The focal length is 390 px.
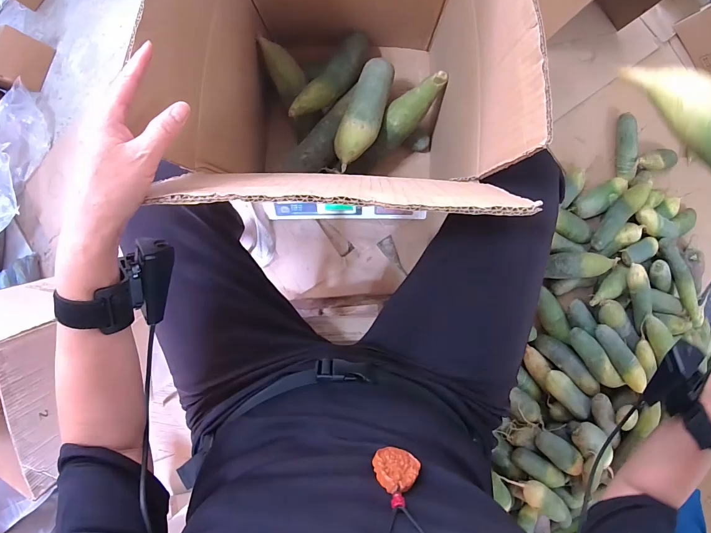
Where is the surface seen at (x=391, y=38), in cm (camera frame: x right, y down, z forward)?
(6.9, -42.5, 62.5)

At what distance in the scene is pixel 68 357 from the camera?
0.218m

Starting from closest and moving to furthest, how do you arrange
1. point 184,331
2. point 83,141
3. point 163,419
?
1. point 83,141
2. point 184,331
3. point 163,419

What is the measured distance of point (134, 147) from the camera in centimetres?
21.4

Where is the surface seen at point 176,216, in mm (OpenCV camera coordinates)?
(-193, -54, 380)

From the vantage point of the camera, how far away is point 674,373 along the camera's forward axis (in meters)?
0.213

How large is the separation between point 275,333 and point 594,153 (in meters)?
0.850

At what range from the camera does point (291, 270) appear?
0.828 meters

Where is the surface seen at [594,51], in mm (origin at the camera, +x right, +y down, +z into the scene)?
(641, -569, 759)

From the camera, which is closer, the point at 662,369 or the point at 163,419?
the point at 662,369

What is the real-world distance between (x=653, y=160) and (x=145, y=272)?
1091mm

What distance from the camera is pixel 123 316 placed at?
0.788 ft

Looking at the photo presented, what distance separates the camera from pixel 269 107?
2.206 ft

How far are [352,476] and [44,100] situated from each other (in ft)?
4.156

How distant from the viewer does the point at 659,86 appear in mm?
197

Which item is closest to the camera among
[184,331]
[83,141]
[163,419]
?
[83,141]

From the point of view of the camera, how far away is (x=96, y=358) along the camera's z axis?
0.220 metres

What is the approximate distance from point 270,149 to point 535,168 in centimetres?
48.9

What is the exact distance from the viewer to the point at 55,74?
831 millimetres

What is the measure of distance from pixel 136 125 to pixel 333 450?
295mm

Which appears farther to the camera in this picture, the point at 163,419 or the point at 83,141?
the point at 163,419

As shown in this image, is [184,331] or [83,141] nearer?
[83,141]

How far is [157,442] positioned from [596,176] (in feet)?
4.623
